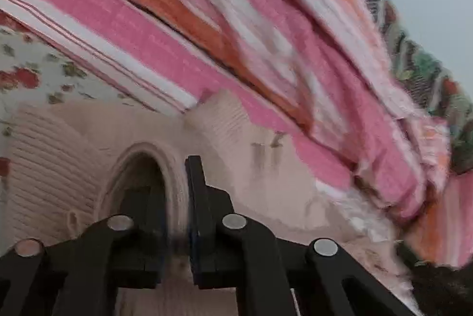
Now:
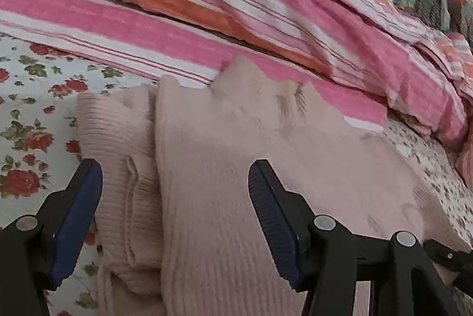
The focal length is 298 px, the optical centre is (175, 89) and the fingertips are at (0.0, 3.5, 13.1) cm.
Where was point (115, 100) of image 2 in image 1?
[68, 111]
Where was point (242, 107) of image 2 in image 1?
[214, 148]
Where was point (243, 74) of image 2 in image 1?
[223, 109]
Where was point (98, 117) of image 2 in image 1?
[40, 130]
